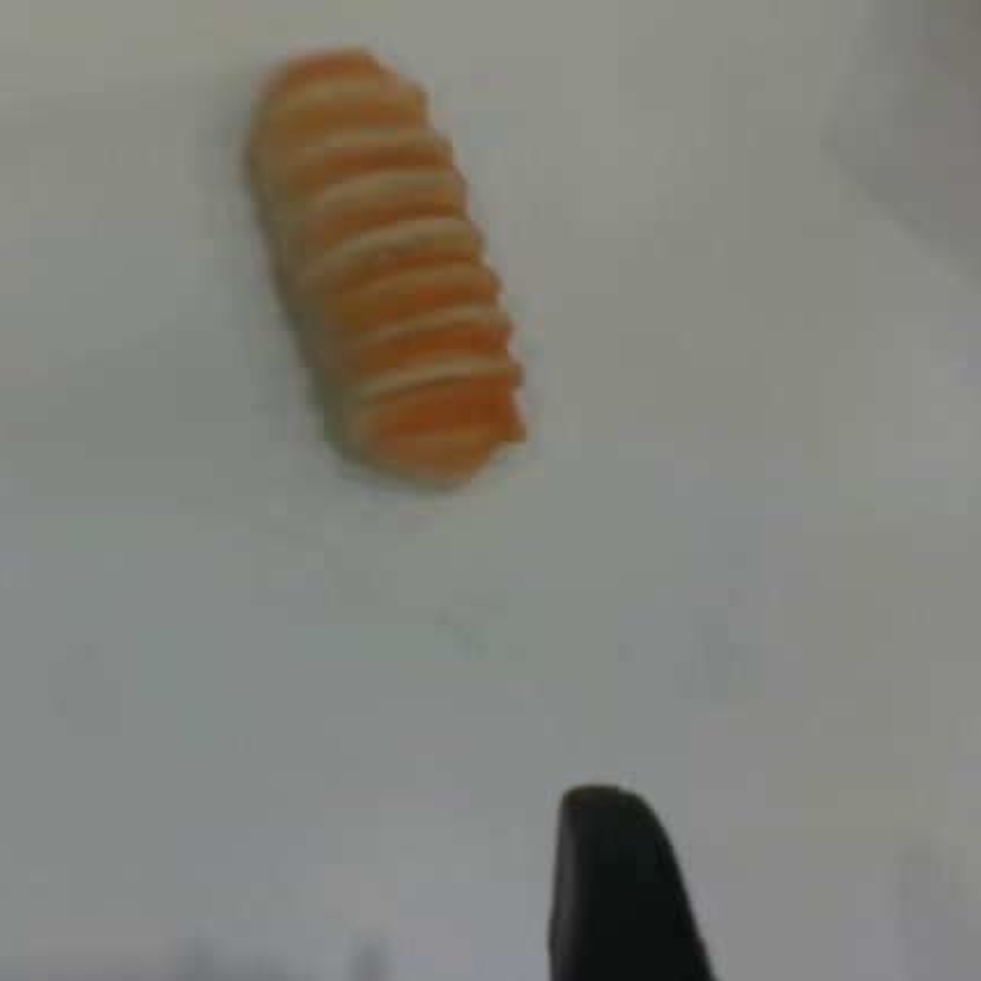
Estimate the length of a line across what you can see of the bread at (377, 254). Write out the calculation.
True span ≈ 13.4 cm
Edge pixels: (309, 56), (456, 484)
Span in the image = √((456 − 309)² + (484 − 56)²) = 453 px
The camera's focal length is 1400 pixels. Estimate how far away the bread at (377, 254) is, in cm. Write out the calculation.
Depth = focal length × true span / span in the image = 1400 × 13.4 / 453 = 41.4 cm
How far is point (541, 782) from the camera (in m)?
0.40
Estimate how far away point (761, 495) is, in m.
0.44
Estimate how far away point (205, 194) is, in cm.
44.9
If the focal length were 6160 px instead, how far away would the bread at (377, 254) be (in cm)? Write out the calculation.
Depth = focal length × true span / span in the image = 6160 × 13.4 / 453 = 182.2 cm
